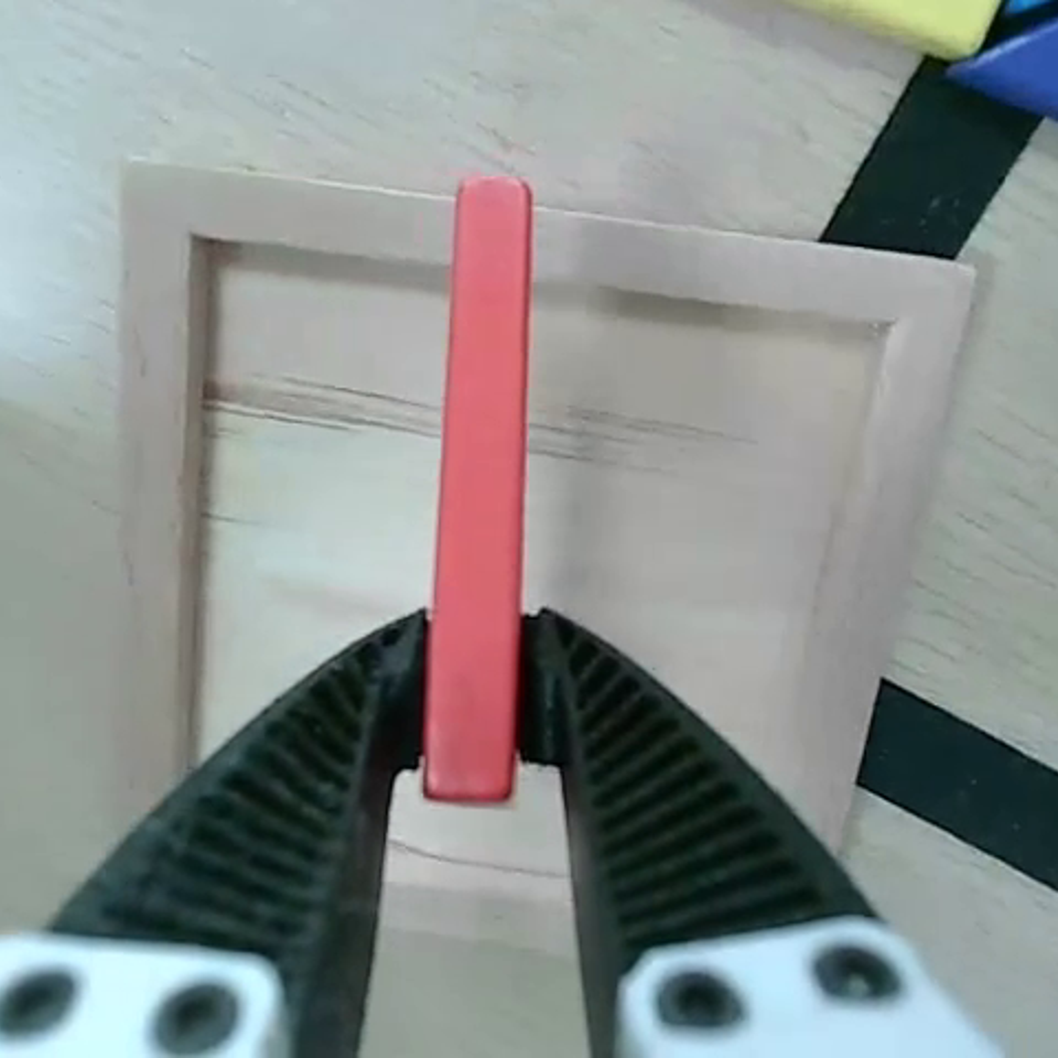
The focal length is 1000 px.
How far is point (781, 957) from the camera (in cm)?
7.6
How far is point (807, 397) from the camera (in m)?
0.153
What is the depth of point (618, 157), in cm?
14.7
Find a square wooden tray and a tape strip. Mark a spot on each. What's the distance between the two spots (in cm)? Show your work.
Square wooden tray: at (166, 466), depth: about 16.5 cm
Tape strip: at (946, 120), depth: about 14.2 cm
Offset across the image: about 12.8 cm
Depth offset = 16.5 - 14.2 = 2.3 cm
Straight-line distance = sqrt(offset across the image^2 + depth offset^2) = sqrt(12.8^2 + 2.3^2) = 13.0 cm
